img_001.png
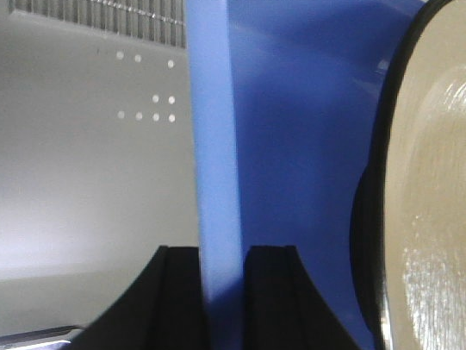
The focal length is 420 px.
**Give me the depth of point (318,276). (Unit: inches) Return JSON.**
{"answer_in": 6.9}

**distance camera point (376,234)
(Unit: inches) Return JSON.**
{"answer_in": 4.1}

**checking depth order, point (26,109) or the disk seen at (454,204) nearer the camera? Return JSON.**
{"answer": "disk seen at (454,204)"}

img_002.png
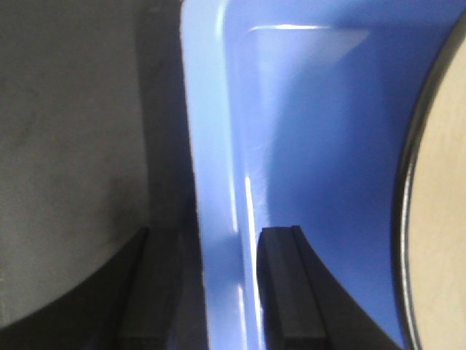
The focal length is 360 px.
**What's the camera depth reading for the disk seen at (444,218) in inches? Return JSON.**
{"answer_in": 5.1}

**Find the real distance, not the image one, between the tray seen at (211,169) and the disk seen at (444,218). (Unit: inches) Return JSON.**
{"answer_in": 3.4}

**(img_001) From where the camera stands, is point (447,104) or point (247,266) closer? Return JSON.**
{"answer": "point (247,266)"}

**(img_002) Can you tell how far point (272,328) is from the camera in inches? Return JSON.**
{"answer_in": 3.2}

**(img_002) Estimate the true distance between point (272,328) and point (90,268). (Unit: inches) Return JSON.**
{"answer_in": 4.7}

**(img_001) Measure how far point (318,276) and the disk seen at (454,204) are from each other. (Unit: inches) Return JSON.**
{"answer_in": 2.5}

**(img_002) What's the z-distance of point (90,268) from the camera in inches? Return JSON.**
{"answer_in": 6.8}

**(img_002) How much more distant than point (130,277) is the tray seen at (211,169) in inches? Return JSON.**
{"answer_in": 1.8}

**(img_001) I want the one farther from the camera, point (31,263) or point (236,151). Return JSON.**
{"answer": "point (31,263)"}

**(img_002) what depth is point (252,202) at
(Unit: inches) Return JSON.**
{"answer_in": 6.8}

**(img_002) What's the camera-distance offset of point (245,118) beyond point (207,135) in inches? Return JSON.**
{"answer_in": 1.7}

